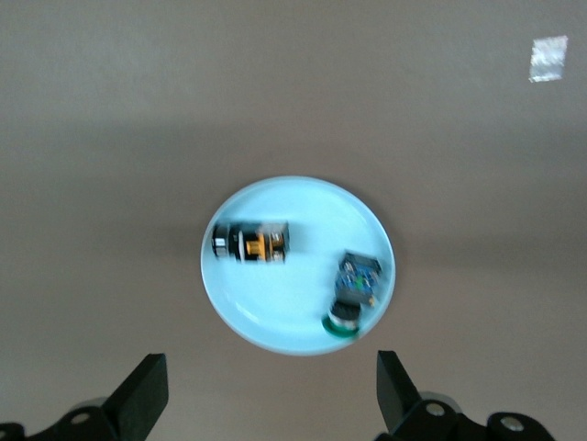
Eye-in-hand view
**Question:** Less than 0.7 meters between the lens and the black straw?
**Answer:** black straw not found

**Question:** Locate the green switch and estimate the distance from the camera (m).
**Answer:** [353, 292], 0.33 meters

